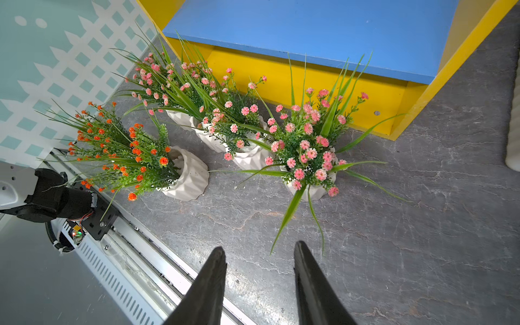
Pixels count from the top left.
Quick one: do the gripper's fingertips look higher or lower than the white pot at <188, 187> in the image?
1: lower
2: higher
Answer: 1
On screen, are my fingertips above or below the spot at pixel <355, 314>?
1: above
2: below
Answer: 1
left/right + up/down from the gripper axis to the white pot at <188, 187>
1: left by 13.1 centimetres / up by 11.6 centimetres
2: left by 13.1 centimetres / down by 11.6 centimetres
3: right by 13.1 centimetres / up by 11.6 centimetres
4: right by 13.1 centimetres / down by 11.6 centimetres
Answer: 2
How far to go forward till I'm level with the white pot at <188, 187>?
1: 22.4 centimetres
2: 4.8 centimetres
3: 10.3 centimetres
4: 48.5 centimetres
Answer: 1
